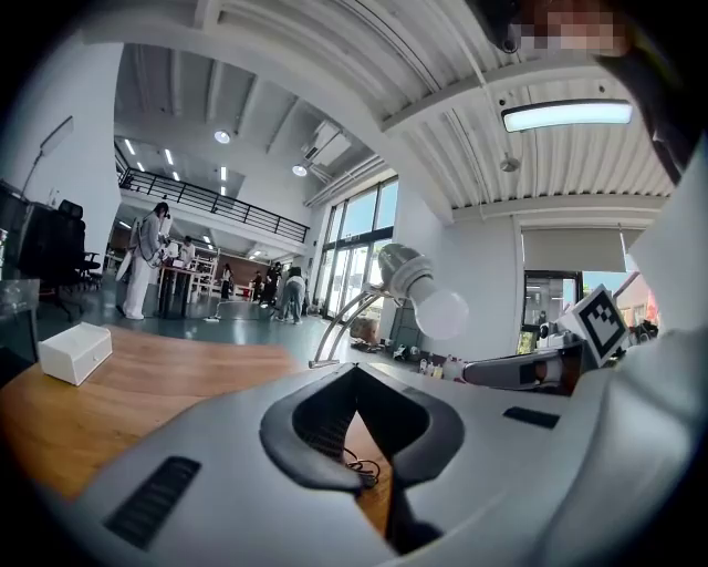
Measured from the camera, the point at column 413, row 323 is 2838 millimeters away.
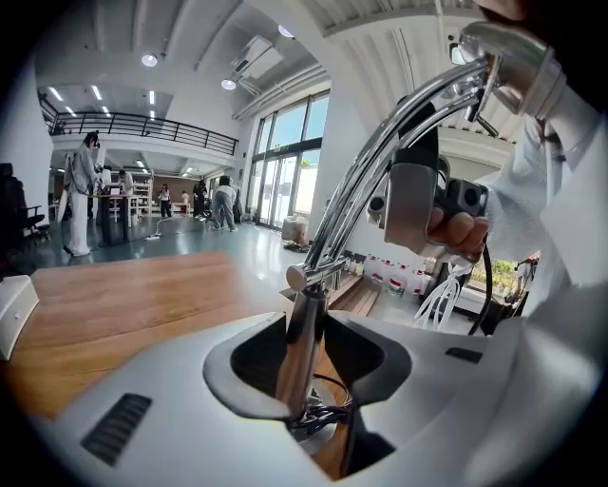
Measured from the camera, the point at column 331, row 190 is 3002 millimeters away.
